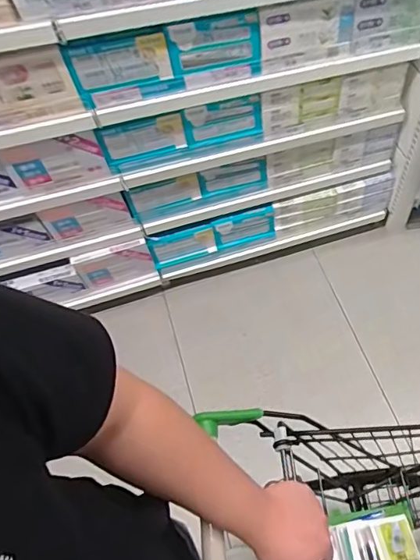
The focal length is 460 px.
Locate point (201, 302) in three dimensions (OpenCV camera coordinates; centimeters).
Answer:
(-0.9, 7.2, 162.2)

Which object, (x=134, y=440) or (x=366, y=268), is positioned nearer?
(x=134, y=440)

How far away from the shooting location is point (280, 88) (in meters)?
1.152

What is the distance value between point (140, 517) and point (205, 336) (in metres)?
1.051

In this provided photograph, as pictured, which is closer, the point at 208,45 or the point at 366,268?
the point at 208,45

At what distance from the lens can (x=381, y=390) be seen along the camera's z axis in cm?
141.4

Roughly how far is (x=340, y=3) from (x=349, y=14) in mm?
41

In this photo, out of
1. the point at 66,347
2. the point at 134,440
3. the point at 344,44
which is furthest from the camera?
the point at 344,44

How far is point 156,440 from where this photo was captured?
474 millimetres

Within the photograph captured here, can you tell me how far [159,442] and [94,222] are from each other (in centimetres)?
100.8

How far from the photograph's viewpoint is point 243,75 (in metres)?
1.102

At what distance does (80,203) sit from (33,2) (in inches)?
20.64

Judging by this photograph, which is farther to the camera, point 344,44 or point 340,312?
point 340,312

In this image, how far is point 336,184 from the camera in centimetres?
146.4

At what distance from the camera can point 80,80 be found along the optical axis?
1034 millimetres

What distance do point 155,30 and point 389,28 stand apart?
595mm

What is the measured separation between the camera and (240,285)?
1629 mm

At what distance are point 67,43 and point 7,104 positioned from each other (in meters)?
0.196

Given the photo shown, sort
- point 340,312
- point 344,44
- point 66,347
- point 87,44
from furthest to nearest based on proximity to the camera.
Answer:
point 340,312, point 344,44, point 87,44, point 66,347

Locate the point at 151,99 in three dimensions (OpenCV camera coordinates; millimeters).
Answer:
(-125, -424, 1104)

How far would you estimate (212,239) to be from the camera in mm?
1536

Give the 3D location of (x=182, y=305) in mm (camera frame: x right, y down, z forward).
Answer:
(-74, 82, 1624)

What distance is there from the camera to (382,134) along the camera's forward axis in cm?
135.5
